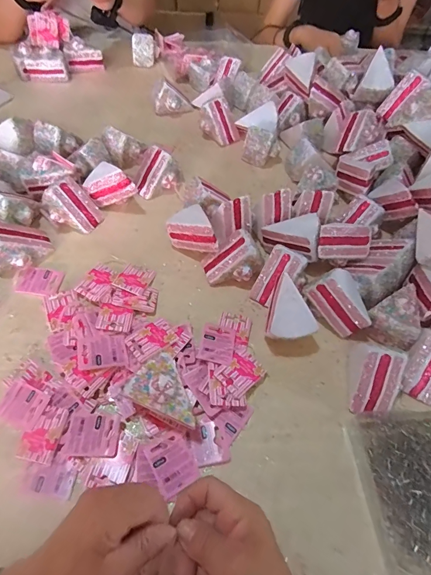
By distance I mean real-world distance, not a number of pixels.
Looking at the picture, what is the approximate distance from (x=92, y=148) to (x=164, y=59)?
0.507 metres

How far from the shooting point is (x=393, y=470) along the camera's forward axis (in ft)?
1.364

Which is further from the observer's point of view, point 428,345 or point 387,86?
point 387,86

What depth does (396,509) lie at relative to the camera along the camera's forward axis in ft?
1.302

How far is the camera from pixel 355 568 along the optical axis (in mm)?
370

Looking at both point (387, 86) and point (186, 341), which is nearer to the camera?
point (186, 341)

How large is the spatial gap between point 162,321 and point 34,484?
0.242 m

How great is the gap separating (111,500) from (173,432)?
167 millimetres

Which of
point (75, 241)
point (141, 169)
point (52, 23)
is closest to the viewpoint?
point (75, 241)

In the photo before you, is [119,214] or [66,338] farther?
[119,214]

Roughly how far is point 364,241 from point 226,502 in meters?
0.429

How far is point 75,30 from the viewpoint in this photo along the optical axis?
1.052 meters

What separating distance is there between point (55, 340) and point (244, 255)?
29.3 centimetres

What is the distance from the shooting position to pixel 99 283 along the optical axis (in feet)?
1.725

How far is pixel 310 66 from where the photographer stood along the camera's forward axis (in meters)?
0.738

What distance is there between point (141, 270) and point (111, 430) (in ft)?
0.797

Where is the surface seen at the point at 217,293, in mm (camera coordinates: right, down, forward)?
(3, 9, 543)

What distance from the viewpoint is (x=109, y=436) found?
16.04 inches

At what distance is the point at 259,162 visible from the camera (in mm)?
718

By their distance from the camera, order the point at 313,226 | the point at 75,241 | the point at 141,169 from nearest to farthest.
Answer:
the point at 313,226 < the point at 75,241 < the point at 141,169

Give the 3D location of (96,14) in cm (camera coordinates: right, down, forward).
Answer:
(-31.8, -72.8, 91.4)

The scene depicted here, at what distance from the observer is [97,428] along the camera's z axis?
0.409 m

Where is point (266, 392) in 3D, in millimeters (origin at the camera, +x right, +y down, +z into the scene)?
(69, 141, 467)
